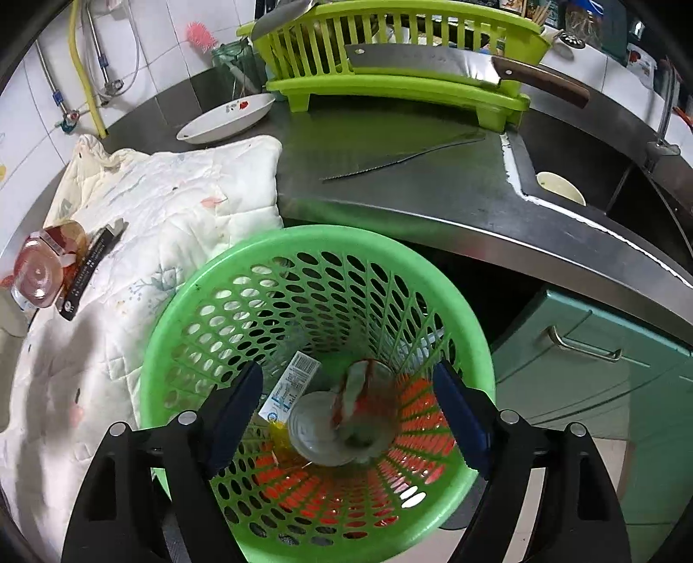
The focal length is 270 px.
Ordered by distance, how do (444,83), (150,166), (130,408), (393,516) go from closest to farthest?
(393,516), (130,408), (444,83), (150,166)

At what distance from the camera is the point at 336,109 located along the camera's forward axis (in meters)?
0.338

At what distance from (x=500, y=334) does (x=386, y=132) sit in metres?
0.289

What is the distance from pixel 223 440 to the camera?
7.1 centimetres

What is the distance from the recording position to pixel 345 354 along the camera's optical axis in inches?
14.90

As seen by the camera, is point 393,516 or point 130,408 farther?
point 130,408

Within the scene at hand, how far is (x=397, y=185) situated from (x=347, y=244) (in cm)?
6.8

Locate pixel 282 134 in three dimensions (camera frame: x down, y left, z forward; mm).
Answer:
(-218, 86, 307)

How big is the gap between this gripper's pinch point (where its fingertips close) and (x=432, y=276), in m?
0.101

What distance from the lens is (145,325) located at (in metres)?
0.178

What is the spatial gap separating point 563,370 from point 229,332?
439 mm

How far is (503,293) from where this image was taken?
248 mm

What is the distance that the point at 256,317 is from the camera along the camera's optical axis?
28.7 centimetres

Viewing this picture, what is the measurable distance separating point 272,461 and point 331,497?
0.315 feet

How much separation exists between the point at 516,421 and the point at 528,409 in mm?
533

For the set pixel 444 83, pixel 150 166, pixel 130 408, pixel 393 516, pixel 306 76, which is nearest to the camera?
pixel 393 516

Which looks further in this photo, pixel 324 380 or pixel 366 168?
pixel 324 380

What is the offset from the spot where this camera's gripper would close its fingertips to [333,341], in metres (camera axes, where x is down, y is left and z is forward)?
(0.029, 0.017, 0.239)

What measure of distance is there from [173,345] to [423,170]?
11.07 inches

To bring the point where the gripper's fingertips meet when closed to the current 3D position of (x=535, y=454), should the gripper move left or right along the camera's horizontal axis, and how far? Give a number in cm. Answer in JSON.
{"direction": "right", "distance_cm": 5.4}

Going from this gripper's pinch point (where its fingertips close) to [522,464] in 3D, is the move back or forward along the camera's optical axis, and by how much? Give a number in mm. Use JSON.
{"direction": "back", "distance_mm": 80}

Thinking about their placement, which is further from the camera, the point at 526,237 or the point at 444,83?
the point at 444,83

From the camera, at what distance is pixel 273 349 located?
13.28 inches

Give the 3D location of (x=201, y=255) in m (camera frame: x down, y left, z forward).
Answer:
(-0.036, 0.134, 0.221)

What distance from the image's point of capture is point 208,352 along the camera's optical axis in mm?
247

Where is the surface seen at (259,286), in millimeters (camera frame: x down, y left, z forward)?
(-9, 88, 262)

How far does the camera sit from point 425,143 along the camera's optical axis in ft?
0.832
